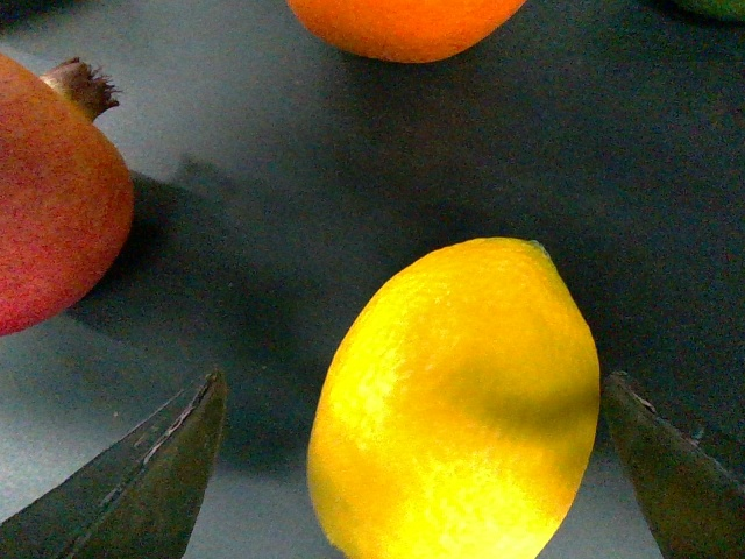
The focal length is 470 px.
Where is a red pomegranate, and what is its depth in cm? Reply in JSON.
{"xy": [52, 199], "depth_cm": 9.4}
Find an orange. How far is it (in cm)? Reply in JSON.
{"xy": [401, 22], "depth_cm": 11.0}
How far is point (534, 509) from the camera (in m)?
0.081
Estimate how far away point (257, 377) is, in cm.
13.0
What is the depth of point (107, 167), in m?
0.110
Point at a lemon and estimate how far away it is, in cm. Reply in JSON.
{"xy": [453, 402], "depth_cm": 8.0}
